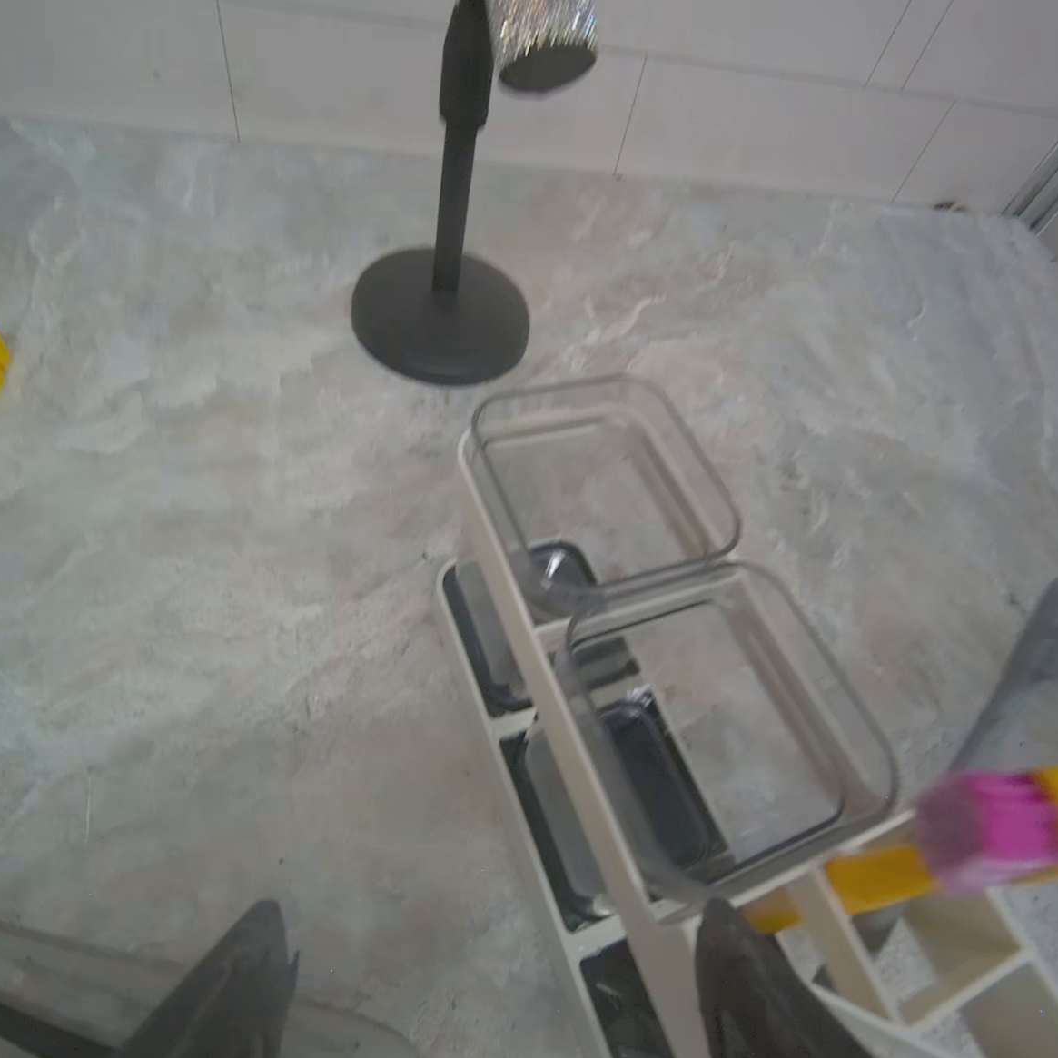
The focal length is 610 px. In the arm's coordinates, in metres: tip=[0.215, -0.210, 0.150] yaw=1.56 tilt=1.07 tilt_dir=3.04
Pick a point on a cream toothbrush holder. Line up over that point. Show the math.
Cream toothbrush holder: pixel (557, 717)
Spot straight below the gripper: (422, 966)
Error right in the picture ≈ 0.027 m
Error up in the picture ≈ 0.051 m
Picture right, in the arm's axes = (cos(yaw), sin(yaw)) = (cos(1.56), sin(1.56)) = (0.011, 1.000)
Picture up, in the arm's axes = (-sin(yaw), cos(yaw)) = (-1.000, 0.011)
Move = error right × picture right + error up × picture up = 0.027 × (0.011, 1.000) + 0.051 × (-1.000, 0.011) = (-0.051, 0.028) m
Goal = tip + move = (0.215, -0.210) + (-0.051, 0.028) = (0.164, -0.182) m
Distance to move = √((-0.051)² + 0.028²) = 0.058 m
Already lined up (within 0.02 m)? 0.058 ≥ 0.02, so no
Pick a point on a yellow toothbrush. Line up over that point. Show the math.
Yellow toothbrush: pixel (873, 871)
Spot straight below the gripper: (422, 966)
Error right in the picture ≈ 0.091 m
Error up in the picture ≈ 0.012 m
Picture right, in the arm's axes = (cos(yaw), sin(yaw)) = (cos(1.56), sin(1.56)) = (0.011, 1.000)
Picture up, in the arm's axes = (-sin(yaw), cos(yaw)) = (-1.000, 0.011)
Move = error right × picture right + error up × picture up = 0.091 × (0.011, 1.000) + 0.012 × (-1.000, 0.011) = (-0.011, 0.091) m
Goal = tip + move = (0.215, -0.210) + (-0.011, 0.091) = (0.204, -0.119) m
Distance to move = √((-0.011)² + 0.091²) = 0.092 m
Already lined up (within 0.02 m)? 0.092 ≥ 0.02, so no
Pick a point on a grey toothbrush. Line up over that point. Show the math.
Grey toothbrush: pixel (1043, 658)
Spot straight below the gripper: (422, 966)
Error right in the picture ≈ 0.115 m
Error up in the picture ≈ 0.045 m
Picture right, in the arm's axes = (cos(yaw), sin(yaw)) = (cos(1.56), sin(1.56)) = (0.011, 1.000)
Picture up, in the arm's axes = (-sin(yaw), cos(yaw)) = (-1.000, 0.011)
Move = error right × picture right + error up × picture up = 0.115 × (0.011, 1.000) + 0.045 × (-1.000, 0.011) = (-0.044, 0.115) m
Goal = tip + move = (0.215, -0.210) + (-0.044, 0.115) = (0.171, -0.095) m
Distance to move = √((-0.044)² + 0.115²) = 0.123 m
Already lined up (within 0.02 m)? 0.123 ≥ 0.02, so no
